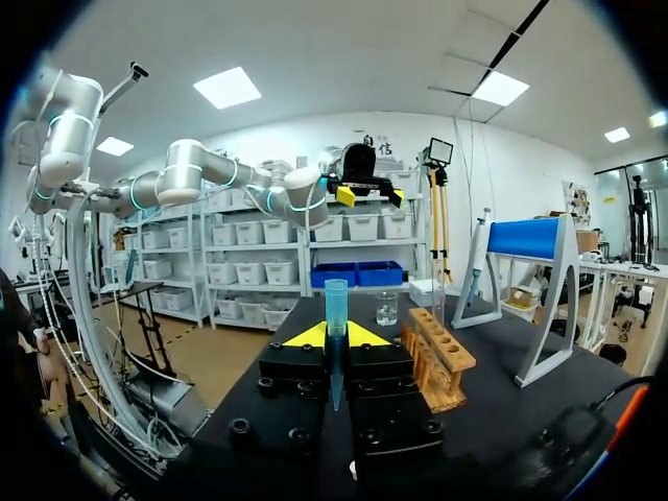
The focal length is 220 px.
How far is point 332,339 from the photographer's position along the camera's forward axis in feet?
0.34

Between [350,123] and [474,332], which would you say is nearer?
[474,332]

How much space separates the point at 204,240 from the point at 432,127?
10.381ft

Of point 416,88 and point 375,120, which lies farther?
point 375,120

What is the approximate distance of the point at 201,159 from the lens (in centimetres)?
52.6

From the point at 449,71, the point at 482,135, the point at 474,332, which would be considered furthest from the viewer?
the point at 482,135

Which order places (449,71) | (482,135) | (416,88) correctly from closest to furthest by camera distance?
(449,71), (416,88), (482,135)

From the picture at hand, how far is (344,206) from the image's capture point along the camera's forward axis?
7.935 feet

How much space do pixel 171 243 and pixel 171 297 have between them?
73.7cm

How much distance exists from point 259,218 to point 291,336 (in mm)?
2203

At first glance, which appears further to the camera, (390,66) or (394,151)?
(394,151)

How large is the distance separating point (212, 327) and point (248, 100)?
2.71 m

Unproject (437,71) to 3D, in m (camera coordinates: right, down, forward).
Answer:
(1.006, -1.752, 1.545)

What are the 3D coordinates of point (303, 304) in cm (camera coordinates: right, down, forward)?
(-13.7, 23.2, 82.3)

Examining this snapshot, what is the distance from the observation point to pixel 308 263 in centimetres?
206.4

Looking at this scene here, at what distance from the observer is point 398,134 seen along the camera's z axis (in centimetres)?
249.0

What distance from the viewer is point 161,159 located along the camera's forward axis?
2.71 metres

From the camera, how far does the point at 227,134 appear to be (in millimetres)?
2627

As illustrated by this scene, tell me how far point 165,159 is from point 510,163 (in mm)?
5602

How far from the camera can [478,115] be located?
2245 mm

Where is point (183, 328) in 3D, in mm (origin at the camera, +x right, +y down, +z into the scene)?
(-1880, 1016, 2033)

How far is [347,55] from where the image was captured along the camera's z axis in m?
1.46

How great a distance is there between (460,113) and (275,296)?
340.4cm
